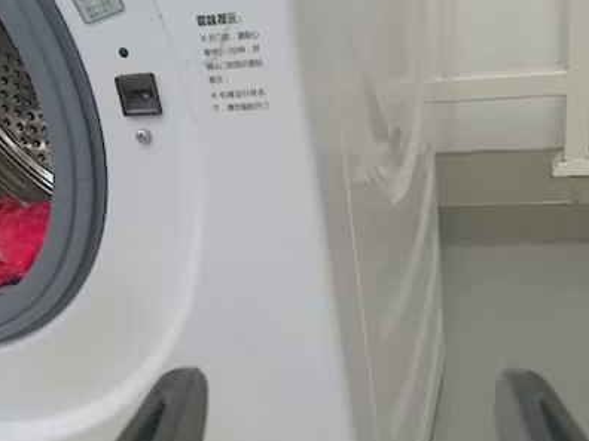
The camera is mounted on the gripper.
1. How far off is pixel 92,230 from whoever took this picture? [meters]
0.450 meters.
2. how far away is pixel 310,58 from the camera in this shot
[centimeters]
36.8 centimeters.
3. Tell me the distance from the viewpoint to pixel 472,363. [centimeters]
91.6 centimeters.
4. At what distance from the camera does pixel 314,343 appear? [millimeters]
415 millimeters.
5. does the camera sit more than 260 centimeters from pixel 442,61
No.
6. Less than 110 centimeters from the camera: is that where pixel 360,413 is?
Yes.
